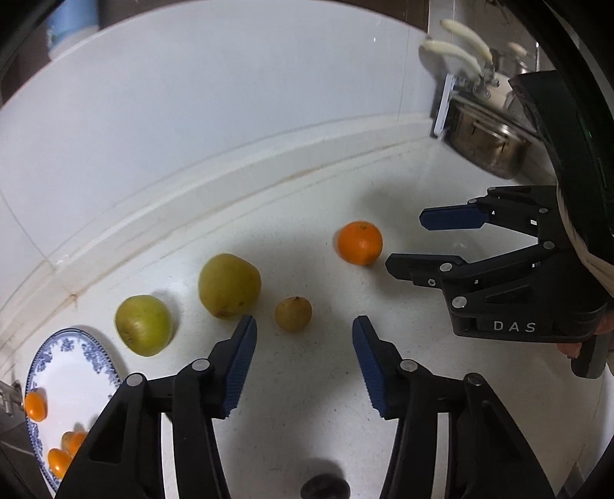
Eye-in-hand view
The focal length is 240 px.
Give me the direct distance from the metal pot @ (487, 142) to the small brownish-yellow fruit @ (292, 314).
The Euclidean distance from the metal pot to the small brownish-yellow fruit @ (292, 314) measures 468 mm.
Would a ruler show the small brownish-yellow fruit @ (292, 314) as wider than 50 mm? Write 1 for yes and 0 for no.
0
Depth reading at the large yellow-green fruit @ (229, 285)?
The camera sees the large yellow-green fruit @ (229, 285) at a depth of 152 mm.
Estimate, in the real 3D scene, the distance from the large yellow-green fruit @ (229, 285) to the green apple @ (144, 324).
The 3D distance between the large yellow-green fruit @ (229, 285) and the green apple comes to 71 mm.
